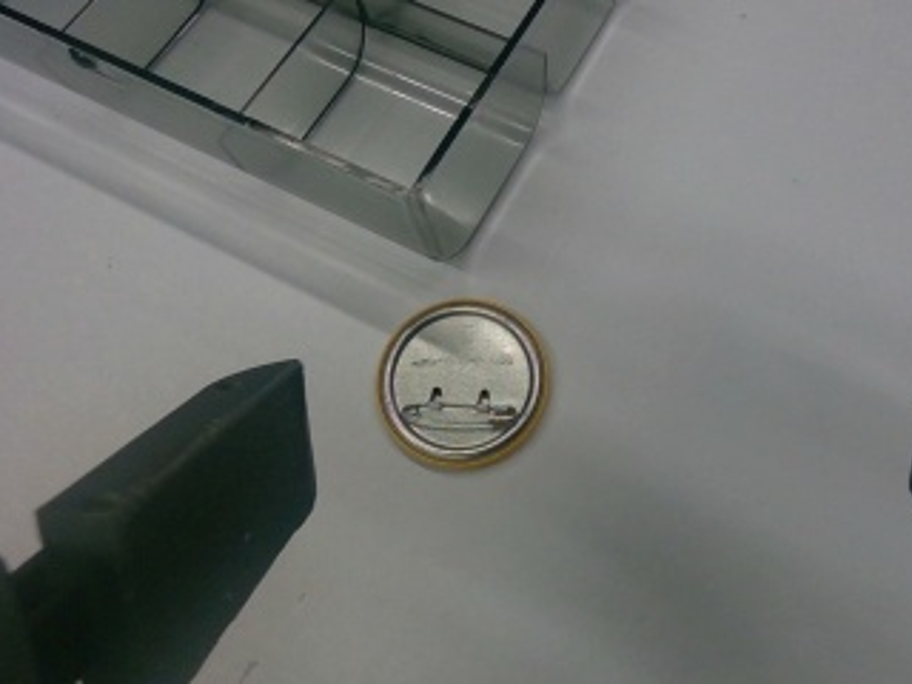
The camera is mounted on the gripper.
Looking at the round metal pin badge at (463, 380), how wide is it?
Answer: Around 0.042 m
